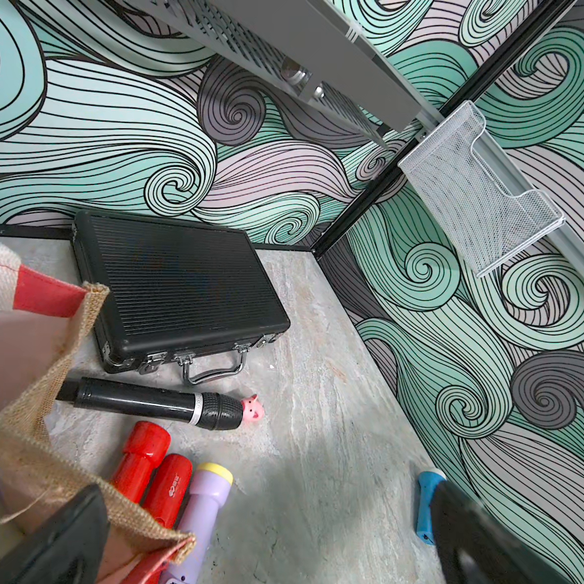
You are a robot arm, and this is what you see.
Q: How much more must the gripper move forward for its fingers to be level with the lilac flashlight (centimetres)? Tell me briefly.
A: The lilac flashlight: 18.9 cm.
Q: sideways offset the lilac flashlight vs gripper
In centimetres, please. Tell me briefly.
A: Around 6.2 cm to the left.
